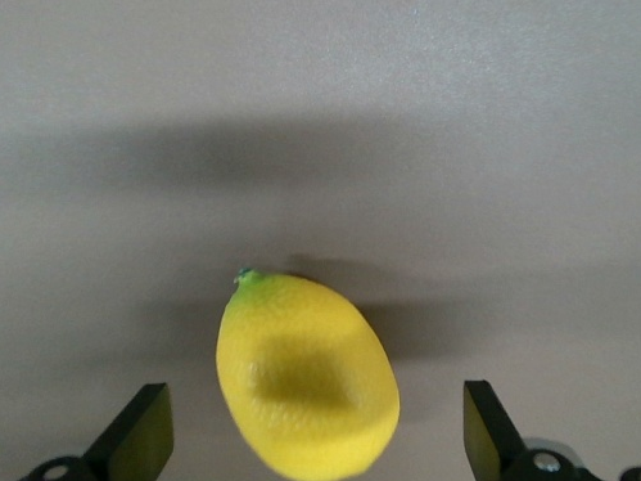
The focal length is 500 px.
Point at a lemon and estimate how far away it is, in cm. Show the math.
Location: (303, 367)
Opposite edges: (216, 352), (399, 413)
Apparent span = sqrt((399 - 216)^2 + (413 - 352)^2) = 193 px
Real span: about 7.5 cm
Distance = focal length * real span / apparent span = 500 * 7.5 / 193 = 19.4 cm
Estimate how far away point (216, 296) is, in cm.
22.7
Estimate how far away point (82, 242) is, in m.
0.22
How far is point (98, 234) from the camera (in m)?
0.22
